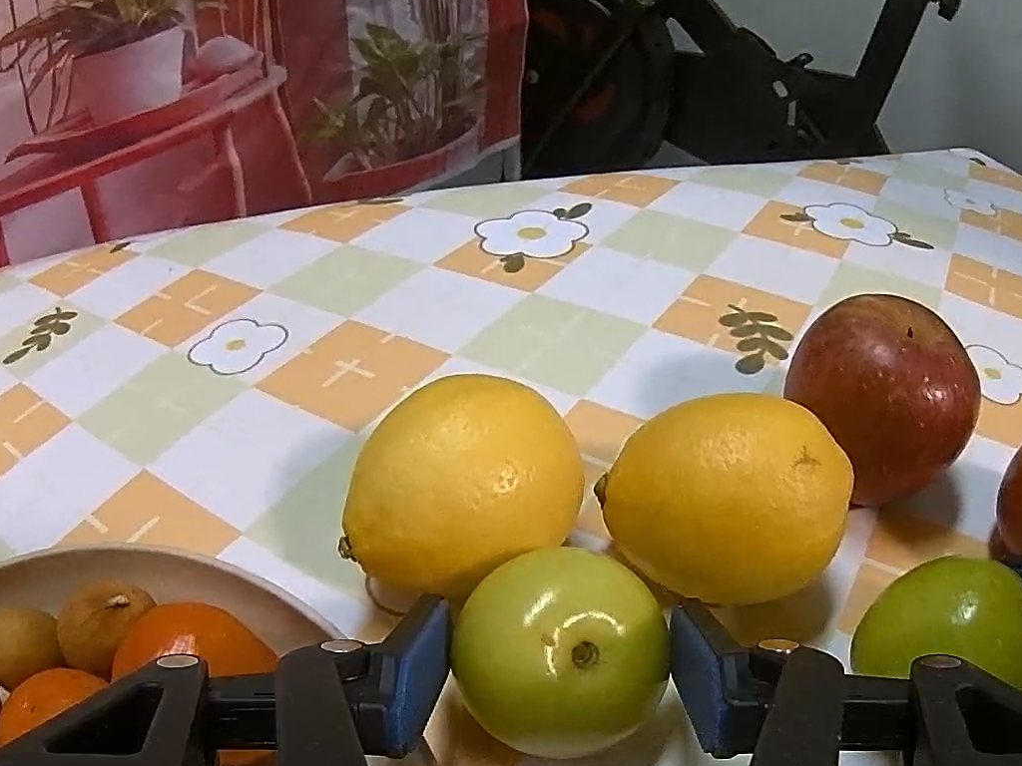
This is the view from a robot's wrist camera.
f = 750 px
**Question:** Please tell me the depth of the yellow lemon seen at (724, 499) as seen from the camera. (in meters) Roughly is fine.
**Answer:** About 0.17 m.

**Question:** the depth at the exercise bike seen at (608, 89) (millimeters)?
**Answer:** Its depth is about 1230 mm.

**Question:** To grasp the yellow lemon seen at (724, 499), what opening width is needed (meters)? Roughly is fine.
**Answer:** Probably around 0.06 m.

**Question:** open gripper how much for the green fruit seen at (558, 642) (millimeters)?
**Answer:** Around 44 mm, I'd say.

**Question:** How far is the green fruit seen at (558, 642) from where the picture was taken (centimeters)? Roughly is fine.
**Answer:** The green fruit seen at (558, 642) sits about 14 cm away.

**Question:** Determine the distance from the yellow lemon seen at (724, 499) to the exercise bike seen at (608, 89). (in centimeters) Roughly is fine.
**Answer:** Estimated: 124 cm.

